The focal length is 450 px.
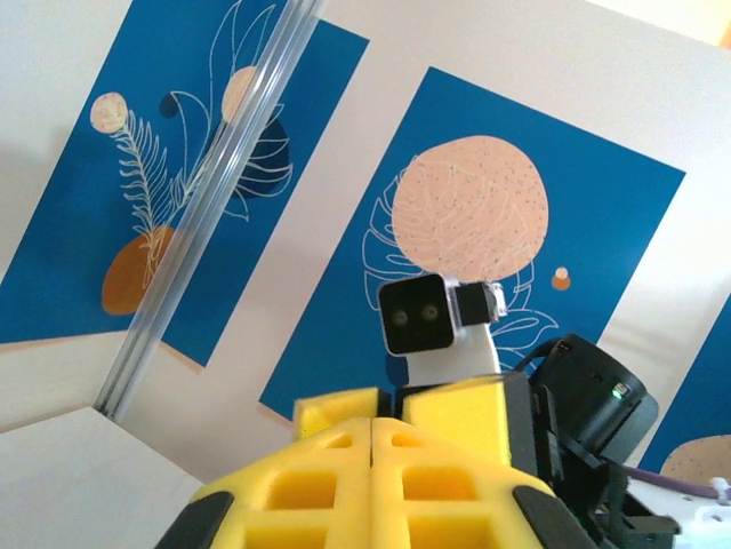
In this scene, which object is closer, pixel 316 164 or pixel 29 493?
pixel 29 493

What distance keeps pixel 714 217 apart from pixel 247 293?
71.9cm

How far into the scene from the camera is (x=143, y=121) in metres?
0.58

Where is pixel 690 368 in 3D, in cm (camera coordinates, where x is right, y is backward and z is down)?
(45.9, -62.9, 13.4)

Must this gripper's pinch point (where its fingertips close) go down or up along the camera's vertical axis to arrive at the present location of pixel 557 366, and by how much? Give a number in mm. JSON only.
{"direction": "down", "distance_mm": 21}

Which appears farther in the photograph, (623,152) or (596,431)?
(623,152)

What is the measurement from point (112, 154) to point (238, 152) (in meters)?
0.23

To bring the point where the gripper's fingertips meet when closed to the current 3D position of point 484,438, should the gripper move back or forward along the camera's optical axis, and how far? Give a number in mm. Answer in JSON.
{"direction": "forward", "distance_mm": 53}

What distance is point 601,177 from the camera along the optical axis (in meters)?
0.67

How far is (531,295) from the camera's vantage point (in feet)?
2.22

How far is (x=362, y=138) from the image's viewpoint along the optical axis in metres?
0.74

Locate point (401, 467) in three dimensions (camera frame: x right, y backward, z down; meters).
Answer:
(0.006, -0.071, 0.030)

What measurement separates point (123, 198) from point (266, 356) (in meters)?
0.32

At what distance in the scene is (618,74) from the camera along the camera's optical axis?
0.67m

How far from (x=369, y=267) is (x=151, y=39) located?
0.42 m

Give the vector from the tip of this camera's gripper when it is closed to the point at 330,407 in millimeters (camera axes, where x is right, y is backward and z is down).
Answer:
(-17, -95, 21)

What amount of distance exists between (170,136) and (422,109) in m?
0.39

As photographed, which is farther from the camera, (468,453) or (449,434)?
(449,434)

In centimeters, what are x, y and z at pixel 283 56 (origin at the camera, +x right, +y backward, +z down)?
(-13.8, -75.1, -36.5)

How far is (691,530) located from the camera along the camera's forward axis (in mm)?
272

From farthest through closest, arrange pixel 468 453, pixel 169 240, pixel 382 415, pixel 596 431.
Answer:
pixel 169 240 → pixel 596 431 → pixel 382 415 → pixel 468 453

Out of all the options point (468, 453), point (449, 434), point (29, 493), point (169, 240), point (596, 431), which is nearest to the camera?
point (468, 453)

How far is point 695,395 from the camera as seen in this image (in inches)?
24.65

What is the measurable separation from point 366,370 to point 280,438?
0.18 meters

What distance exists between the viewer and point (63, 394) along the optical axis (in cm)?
68.2

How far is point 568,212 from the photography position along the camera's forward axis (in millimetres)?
674

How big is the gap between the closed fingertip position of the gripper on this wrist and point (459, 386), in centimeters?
8.2
